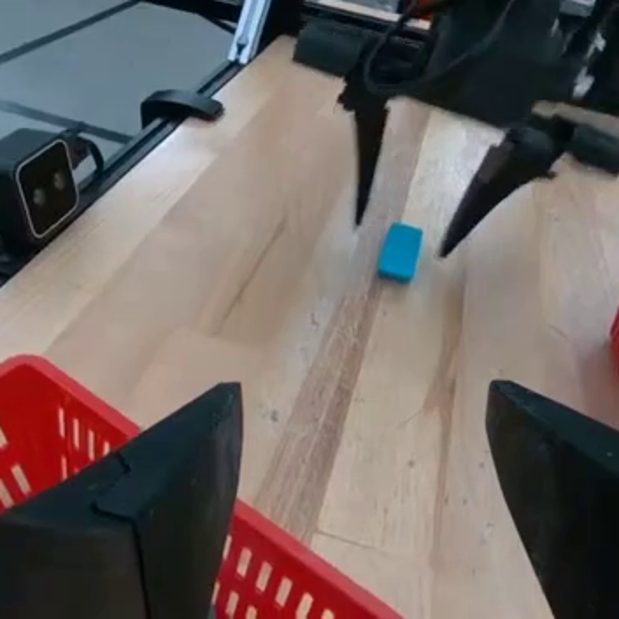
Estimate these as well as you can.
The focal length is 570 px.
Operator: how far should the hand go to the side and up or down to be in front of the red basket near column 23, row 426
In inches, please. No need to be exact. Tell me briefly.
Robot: You'd go 4in left and 2in down.
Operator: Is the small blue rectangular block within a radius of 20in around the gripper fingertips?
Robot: Yes.
